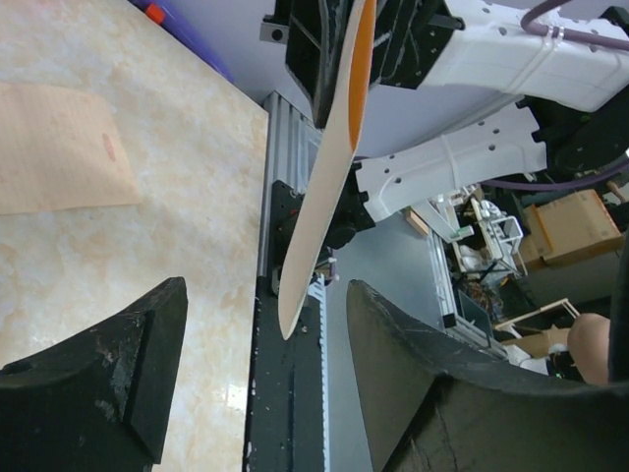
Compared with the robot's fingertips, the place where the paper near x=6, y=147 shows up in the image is higher.
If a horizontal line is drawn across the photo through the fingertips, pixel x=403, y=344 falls below it.
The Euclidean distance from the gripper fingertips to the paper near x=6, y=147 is 0.35 meters.
